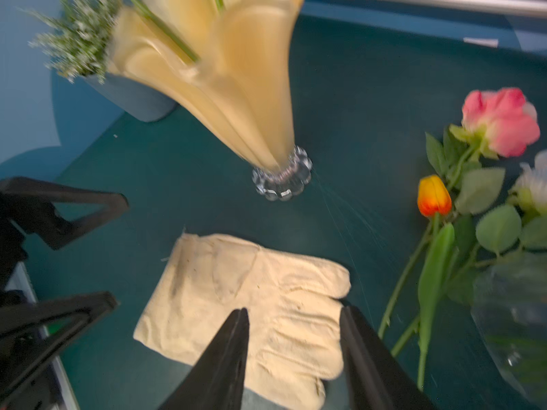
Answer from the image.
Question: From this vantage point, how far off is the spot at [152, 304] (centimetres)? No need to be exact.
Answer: about 32 cm

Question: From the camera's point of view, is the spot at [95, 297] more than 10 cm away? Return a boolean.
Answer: true

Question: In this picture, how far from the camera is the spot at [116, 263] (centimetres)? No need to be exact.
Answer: about 38 cm

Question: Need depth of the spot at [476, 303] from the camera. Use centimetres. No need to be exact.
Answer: about 22 cm

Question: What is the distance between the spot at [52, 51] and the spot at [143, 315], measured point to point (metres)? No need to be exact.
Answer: about 0.46 m

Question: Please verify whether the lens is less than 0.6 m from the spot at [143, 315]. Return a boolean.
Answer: true

